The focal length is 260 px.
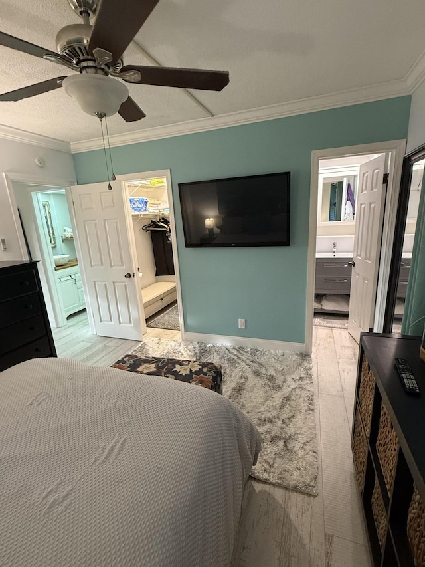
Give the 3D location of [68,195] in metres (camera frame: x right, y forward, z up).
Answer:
(-1.89, 3.35, 1.15)

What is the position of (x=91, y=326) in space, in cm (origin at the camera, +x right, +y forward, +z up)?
(-178, 378, -64)

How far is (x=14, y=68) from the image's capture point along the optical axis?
1645mm

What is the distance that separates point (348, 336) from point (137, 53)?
3472 millimetres

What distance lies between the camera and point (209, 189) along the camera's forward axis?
2.75m

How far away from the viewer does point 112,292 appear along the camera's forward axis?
3486 millimetres

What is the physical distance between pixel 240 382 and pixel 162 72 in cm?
238

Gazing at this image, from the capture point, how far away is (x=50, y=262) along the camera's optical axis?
3.95 metres

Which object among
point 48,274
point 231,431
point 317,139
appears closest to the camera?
point 231,431

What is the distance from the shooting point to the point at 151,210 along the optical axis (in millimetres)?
4191

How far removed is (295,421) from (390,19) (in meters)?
2.57

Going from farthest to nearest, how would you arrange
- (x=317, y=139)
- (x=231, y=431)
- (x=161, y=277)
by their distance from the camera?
1. (x=161, y=277)
2. (x=317, y=139)
3. (x=231, y=431)

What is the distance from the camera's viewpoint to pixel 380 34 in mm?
1480

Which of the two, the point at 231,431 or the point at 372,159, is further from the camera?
the point at 372,159

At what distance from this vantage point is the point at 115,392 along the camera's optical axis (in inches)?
47.4

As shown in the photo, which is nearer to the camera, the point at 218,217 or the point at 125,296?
the point at 218,217

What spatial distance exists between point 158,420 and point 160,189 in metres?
4.34

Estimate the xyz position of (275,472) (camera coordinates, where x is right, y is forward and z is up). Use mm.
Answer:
(395, 1600, -1180)

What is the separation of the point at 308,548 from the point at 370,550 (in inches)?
11.1

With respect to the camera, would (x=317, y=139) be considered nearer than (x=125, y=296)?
Yes

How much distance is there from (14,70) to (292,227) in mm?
2456

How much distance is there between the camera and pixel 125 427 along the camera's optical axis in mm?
997

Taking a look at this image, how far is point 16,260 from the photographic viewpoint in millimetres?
2449
